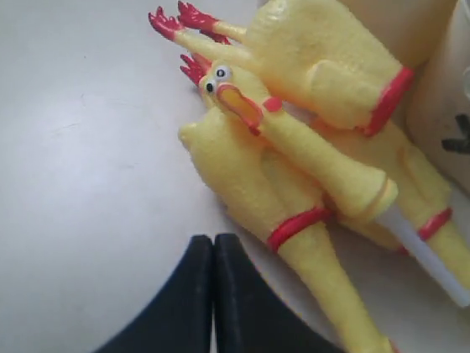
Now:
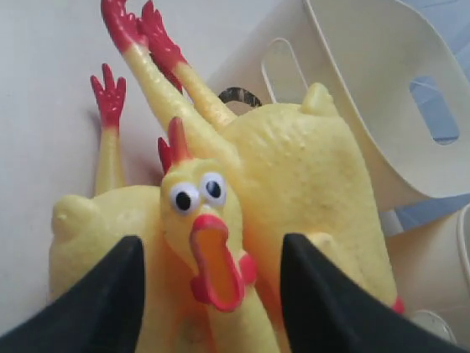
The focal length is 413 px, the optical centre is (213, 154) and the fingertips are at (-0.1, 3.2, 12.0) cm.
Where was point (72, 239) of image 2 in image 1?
[191, 144]
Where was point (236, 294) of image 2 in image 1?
[258, 115]
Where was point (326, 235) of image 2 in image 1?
[323, 61]
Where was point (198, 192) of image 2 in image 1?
[214, 79]
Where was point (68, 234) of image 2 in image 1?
[188, 143]
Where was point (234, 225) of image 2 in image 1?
[252, 86]
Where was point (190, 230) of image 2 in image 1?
[217, 97]
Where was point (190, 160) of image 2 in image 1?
[210, 68]
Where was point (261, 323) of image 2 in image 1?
[295, 127]
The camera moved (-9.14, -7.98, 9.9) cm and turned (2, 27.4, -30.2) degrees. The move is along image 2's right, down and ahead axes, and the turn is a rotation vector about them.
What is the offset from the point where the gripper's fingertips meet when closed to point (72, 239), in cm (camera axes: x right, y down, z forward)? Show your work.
Same point in image 1: (191, 144)
Lens distortion: small
With the camera's turn undone = (191, 144) rotated by (-2, -27.4, 30.2) degrees = (-13, 90)
Parallax in y = 90 − 239 = -149 px
Pixels from centre = 90 − 154 = -64 px
Depth = (focal length × move down − pixels from centre × move ahead) ÷ parallax = (413 × (-7.98) − (-64) × 9.9) ÷ (-149) = (-3295.74 − (-633.6)) ÷ (-149) = -2662.14 ÷ (-149) = 17.9 cm
Right of the camera = (x − centre x) × depth ÷ focal length = (72 − 213) × 17.9 ÷ 413 = -6.1 cm
Down from the camera = (y − centre y) × depth ÷ focal length = (239 − 154) × 17.9 ÷ 413 = 3.7 cm
From the fingertips = (right, down, depth) − fingertips = (-6.1, 3.7, 17.9) − (-0.1, 3.2, 12.0) = (-6.0, 0.5, 5.9) cm
Between the fingers? no
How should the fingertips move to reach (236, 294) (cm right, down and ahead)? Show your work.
Same point in image 1: (258, 115)
Lens distortion: small
With the camera's turn undone = (258, 115) rotated by (-2, -27.4, 30.2) degrees = (74, 103)
Parallax in y = 103 − 294 = -191 px
Pixels from centre = 103 − 154 = -51 px
Depth = (focal length × move down − pixels from centre × move ahead) ÷ parallax = (413 × (-7.98) − (-51) × 9.9) ÷ (-191) = (-3295.74 − (-504.9)) ÷ (-191) = -2790.84 ÷ (-191) = 14.6 cm
Right of the camera = (x − centre x) × depth ÷ focal length = (236 − 213) × 14.6 ÷ 413 = 0.8 cm
Down from the camera = (y − centre y) × depth ÷ focal length = (294 − 154) × 14.6 ÷ 413 = 4.9 cm
From the fingertips = (right, down, depth) − fingertips = (0.8, 4.9, 14.6) − (-0.1, 3.2, 12.0) = (0.9, 1.7, 2.6) cm
Between the fingers? no
